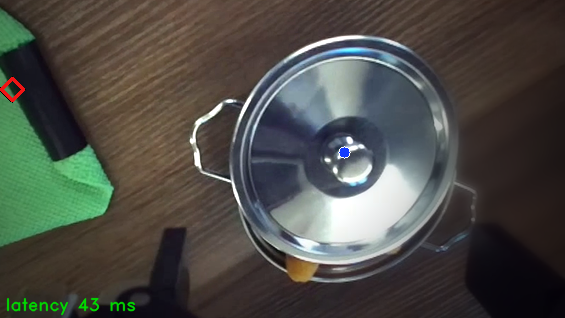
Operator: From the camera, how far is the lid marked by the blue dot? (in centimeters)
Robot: Approx. 20.8 centimeters
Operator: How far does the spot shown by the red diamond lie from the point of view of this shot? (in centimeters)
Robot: Approx. 21.2 centimeters
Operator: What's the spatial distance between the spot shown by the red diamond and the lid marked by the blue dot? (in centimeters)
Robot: Approx. 14.0 centimeters
